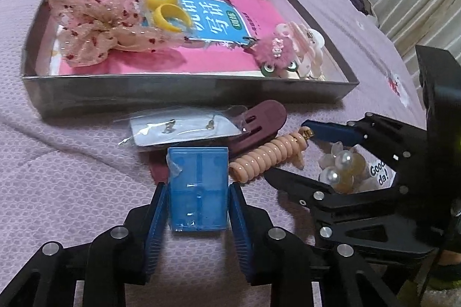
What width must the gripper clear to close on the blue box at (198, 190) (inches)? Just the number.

1.1

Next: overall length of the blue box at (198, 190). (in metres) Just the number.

0.043

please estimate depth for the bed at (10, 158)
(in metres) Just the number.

0.107

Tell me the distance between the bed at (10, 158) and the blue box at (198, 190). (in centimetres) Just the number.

11.6

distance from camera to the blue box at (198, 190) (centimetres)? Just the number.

11.0

